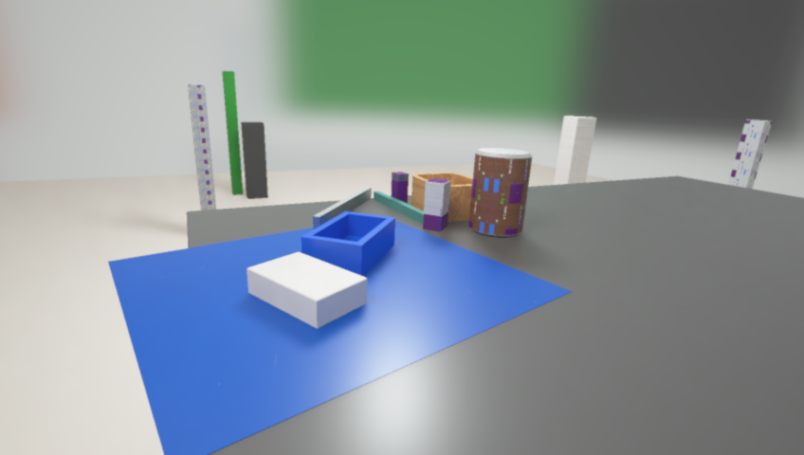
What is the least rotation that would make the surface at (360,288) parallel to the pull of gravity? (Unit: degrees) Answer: 0 degrees
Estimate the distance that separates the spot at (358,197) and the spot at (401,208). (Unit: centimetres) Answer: 8 centimeters
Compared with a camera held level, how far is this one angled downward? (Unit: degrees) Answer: 17 degrees
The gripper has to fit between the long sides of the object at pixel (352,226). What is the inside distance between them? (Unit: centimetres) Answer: 5 centimeters
